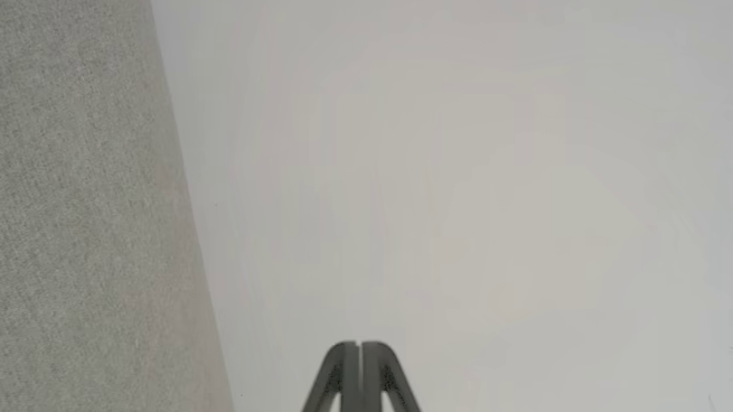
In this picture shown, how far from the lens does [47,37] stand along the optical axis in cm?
23.0

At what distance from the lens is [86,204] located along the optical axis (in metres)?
0.25

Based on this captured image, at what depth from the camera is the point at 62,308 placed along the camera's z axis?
22.1cm

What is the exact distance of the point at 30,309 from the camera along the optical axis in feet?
0.67

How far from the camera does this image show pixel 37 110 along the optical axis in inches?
8.61

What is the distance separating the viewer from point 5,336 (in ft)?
0.62

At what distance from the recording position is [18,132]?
0.21 m
